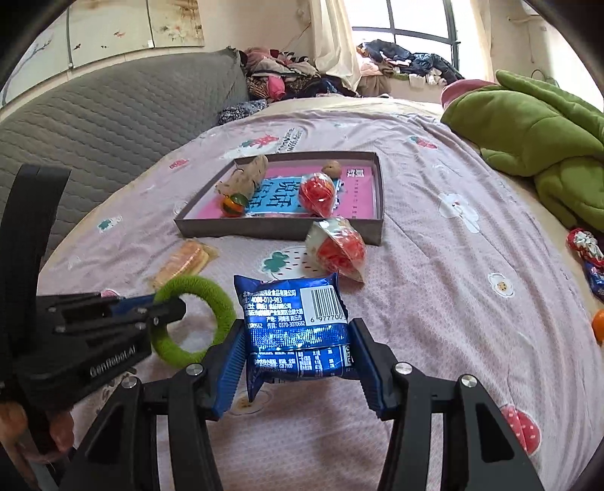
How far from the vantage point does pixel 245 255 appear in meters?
0.27

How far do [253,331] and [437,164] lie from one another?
0.48m

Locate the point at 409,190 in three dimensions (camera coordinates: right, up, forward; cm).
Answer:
(17.6, 11.8, 33.1)

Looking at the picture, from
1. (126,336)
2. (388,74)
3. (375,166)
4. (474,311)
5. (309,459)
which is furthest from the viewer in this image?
(388,74)

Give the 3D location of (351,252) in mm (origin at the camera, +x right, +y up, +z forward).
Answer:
(44, 10, 196)

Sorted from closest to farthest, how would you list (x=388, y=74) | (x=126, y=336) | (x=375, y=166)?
(x=126, y=336), (x=375, y=166), (x=388, y=74)

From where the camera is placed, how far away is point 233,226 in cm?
29.7

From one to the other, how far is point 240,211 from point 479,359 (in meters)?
0.34

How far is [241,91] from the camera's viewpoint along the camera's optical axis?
4.381 ft

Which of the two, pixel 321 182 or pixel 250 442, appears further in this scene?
pixel 321 182

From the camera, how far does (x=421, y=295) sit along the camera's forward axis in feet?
0.63

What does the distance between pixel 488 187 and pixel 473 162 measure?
3.93 inches

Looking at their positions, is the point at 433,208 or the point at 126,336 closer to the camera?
the point at 126,336

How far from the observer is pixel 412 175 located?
36.5cm

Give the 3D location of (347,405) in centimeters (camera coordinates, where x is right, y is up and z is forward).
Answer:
(3.4, -9.9, 13.9)

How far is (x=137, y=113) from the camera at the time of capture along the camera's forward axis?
64.5 cm

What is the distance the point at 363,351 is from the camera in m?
0.09

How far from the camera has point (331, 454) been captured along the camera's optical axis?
0.12 meters

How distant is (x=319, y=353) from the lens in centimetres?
10.1

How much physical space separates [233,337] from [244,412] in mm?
79

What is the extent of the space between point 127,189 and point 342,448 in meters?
0.84

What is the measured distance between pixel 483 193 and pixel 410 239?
0.22m

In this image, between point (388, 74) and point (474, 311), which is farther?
point (388, 74)
